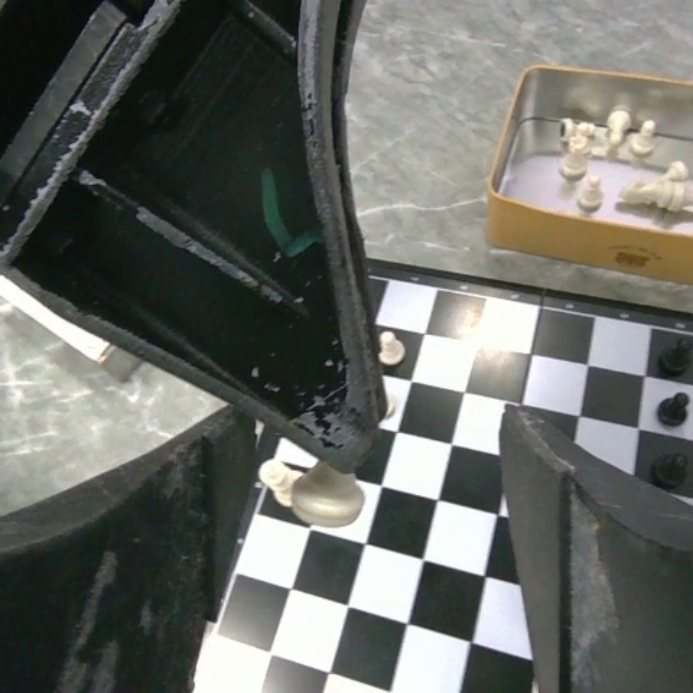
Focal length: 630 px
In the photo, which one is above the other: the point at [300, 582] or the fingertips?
the fingertips

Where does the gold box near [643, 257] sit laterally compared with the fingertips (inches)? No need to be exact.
6 in right

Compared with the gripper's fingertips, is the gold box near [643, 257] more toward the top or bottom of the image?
top

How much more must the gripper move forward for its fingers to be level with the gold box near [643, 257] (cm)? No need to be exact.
20 cm

